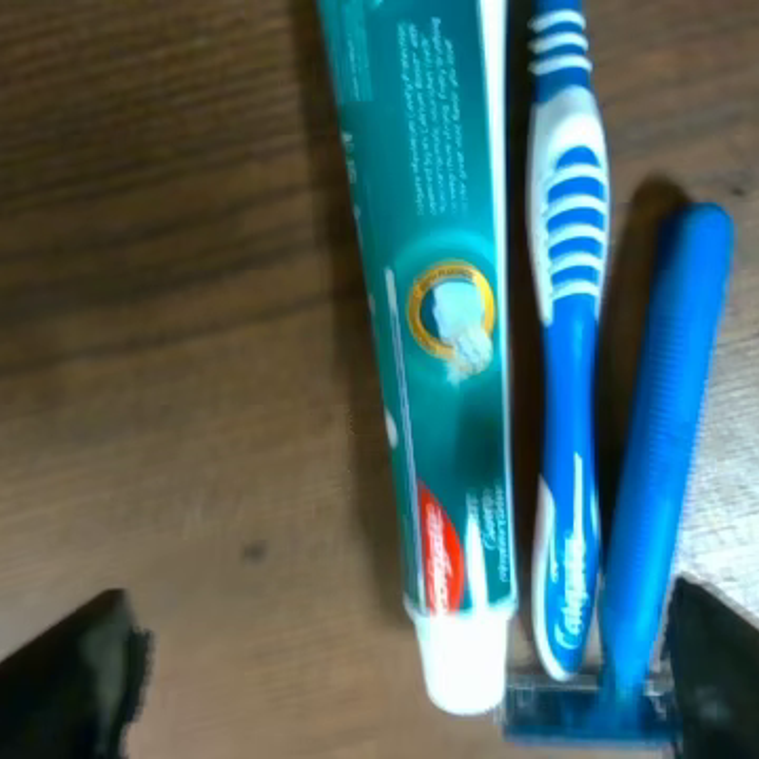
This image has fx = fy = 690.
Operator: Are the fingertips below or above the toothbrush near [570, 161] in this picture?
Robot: In the picture, the fingertips are below the toothbrush near [570, 161].
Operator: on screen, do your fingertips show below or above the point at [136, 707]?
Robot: The fingertips appear above the point at [136, 707] in the image.
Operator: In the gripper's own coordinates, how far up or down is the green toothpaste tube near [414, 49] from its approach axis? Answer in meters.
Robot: Move 0.073 m up.
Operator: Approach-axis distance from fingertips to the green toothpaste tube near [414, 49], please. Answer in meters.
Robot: 0.045 m forward.
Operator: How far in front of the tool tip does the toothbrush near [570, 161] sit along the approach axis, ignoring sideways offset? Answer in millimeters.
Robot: Roughly 46 mm ahead of the tips.
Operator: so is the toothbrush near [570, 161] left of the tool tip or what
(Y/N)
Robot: N
